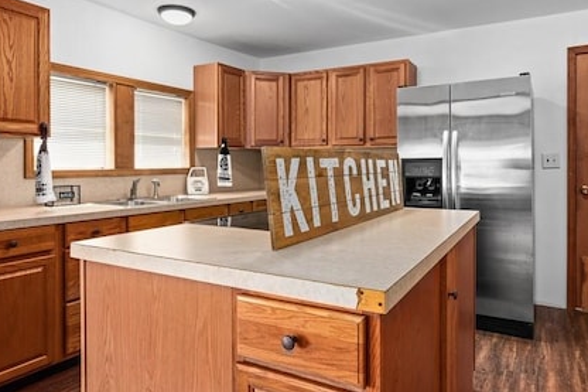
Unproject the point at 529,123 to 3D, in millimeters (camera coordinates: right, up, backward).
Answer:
(1627, 498, -2896)

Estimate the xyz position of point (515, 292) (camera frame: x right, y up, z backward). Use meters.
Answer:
(1.56, -0.67, -3.01)

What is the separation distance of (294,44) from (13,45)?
254 centimetres

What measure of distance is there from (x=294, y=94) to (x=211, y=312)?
352cm

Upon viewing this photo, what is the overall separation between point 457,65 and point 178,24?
2.42m

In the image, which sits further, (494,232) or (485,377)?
(494,232)

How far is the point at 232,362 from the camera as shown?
1046 mm

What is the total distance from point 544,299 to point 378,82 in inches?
91.4

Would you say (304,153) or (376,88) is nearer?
(304,153)

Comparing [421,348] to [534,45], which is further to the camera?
[534,45]

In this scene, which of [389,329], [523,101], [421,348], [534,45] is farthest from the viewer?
[534,45]

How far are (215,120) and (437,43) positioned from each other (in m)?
2.16

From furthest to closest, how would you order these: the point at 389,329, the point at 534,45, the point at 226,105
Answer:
the point at 226,105 → the point at 534,45 → the point at 389,329

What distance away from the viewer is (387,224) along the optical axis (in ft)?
5.32

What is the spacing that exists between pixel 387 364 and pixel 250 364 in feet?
1.04

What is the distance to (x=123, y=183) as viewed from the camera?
358 centimetres

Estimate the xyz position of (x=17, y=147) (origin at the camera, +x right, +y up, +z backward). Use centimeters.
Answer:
(-174, 31, -288)

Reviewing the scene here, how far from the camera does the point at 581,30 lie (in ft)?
10.7

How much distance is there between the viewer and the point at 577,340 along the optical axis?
113 inches

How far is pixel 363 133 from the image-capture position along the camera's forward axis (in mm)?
3969

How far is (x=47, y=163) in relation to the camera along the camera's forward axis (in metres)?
2.77

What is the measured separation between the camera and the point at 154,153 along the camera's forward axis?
3895 mm

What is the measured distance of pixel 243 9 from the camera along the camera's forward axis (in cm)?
337
